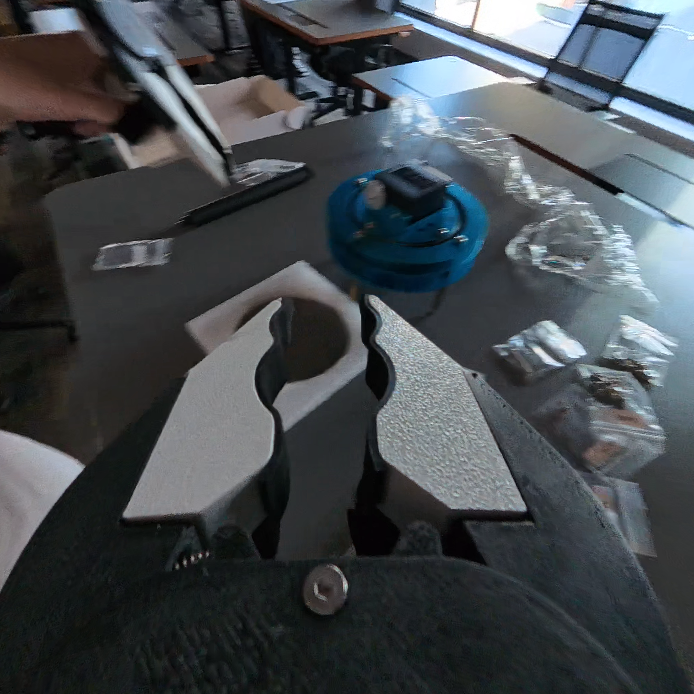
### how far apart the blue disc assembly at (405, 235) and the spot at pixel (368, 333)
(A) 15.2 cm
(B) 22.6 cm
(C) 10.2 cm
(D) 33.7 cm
(A)

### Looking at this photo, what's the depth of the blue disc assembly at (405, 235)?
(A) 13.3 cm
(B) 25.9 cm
(B)

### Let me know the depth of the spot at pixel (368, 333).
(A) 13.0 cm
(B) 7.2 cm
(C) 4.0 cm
(A)

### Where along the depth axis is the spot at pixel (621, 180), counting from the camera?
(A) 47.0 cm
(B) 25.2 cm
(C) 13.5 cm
(A)

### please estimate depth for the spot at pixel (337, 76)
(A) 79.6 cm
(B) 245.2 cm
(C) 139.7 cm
(B)

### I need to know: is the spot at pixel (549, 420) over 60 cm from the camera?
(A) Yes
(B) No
(B)

